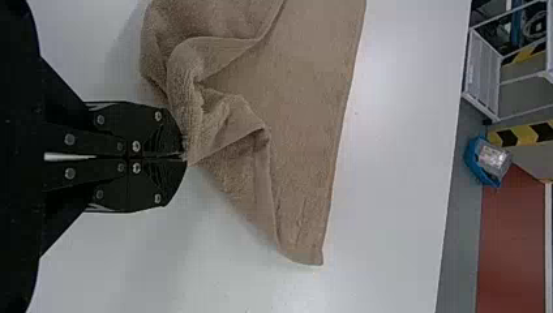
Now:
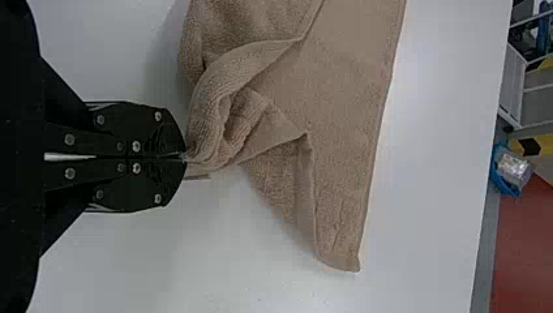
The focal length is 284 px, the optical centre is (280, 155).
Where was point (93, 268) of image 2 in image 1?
[55, 273]
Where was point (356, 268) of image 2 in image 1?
[320, 261]
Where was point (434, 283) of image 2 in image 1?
[399, 273]
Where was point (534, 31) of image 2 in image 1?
[507, 26]
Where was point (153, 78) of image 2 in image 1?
[112, 89]
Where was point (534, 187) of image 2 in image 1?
[513, 176]
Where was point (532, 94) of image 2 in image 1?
[508, 87]
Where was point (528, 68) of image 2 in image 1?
[503, 62]
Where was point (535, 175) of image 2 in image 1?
[514, 165]
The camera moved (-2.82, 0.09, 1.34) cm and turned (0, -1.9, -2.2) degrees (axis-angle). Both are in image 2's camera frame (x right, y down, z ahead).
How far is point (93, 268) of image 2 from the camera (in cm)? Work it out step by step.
In image 1: (55, 273)
Lens distortion: small
With the camera's turn undone = (55, 273) rotated by (0, 1.9, 2.2) degrees = (66, 262)
Disparity in x = 66 - 93 = -27 px
Pixels from centre = 66 - 280 = -214 px
Depth = (focal length * move right - pixels from centre * move ahead) / disparity = (284 * (-2.82) - (-214) * 1.34) / (-27) = (-800.88 - (-286.76)) / (-27) = -514.12 / (-27) = 19.0 cm
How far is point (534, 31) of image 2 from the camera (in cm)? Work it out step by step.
In image 1: (507, 26)
Lens distortion: small
With the camera's turn undone = (507, 26) rotated by (0, 1.9, 2.2) degrees = (528, 32)
Disparity in x = 528 - 534 = -6 px, too small to triangulate
Depth: about 214.6 cm
